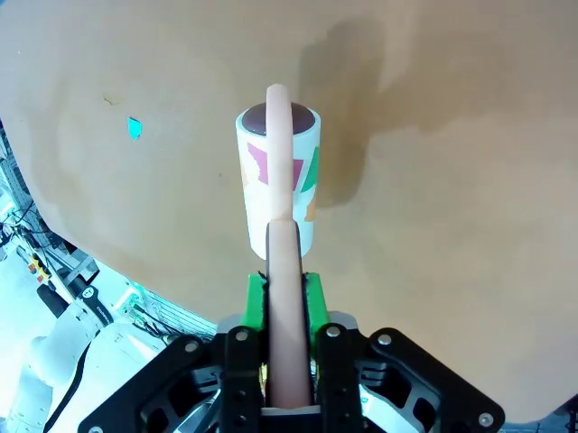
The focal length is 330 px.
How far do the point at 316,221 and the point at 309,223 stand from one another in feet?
0.279

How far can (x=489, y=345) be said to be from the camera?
27.0 centimetres

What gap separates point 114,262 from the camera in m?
0.595

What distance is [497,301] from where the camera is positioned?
0.784 feet

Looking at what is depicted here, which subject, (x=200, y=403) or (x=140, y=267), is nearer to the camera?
(x=200, y=403)

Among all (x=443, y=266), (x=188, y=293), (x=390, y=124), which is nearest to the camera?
(x=390, y=124)

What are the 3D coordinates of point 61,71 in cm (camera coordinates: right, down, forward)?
(-30.7, -20.5, 32.9)

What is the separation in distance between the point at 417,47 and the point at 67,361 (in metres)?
0.899

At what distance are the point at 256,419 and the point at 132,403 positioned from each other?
1.44 inches

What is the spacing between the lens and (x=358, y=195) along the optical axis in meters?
0.248

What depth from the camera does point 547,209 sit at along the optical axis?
177 mm

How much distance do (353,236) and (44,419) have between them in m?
0.894

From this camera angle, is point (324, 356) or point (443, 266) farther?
point (443, 266)

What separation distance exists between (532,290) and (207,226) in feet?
1.099

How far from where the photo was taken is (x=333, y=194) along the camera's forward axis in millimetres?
258

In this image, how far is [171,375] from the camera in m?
0.090

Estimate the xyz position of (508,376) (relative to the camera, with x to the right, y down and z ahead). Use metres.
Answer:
(0.249, 0.175, 0.282)

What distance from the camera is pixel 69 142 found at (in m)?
0.413

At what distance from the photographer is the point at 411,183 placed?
0.221 m

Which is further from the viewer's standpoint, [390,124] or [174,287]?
[174,287]

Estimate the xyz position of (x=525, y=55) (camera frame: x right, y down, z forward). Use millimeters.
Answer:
(136, -97, 134)

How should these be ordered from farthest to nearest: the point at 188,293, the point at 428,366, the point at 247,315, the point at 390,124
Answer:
the point at 188,293 > the point at 390,124 > the point at 247,315 > the point at 428,366

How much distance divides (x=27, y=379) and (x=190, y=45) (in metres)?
0.890
